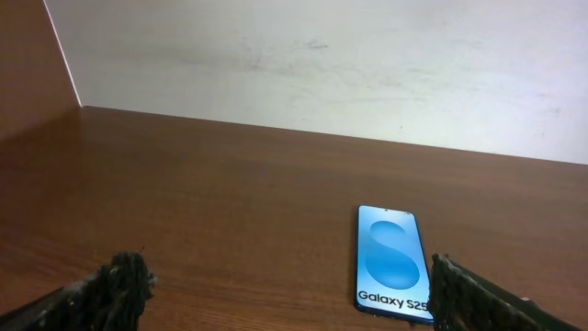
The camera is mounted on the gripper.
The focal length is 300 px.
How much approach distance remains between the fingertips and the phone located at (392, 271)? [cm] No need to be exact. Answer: Approximately 16 centimetres.
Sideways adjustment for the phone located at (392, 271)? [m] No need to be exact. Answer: Right 0.10 metres.
